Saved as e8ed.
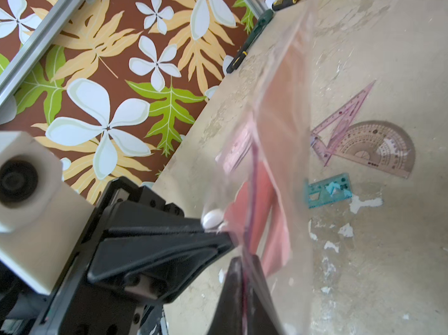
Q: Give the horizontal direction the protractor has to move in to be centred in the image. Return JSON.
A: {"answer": "left"}
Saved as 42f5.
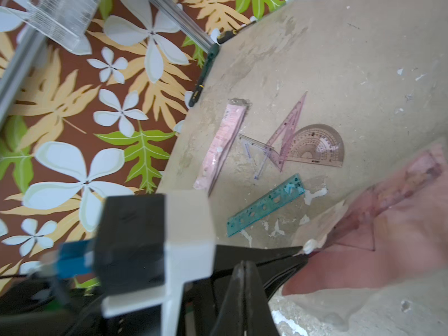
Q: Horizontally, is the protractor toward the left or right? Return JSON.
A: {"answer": "right"}
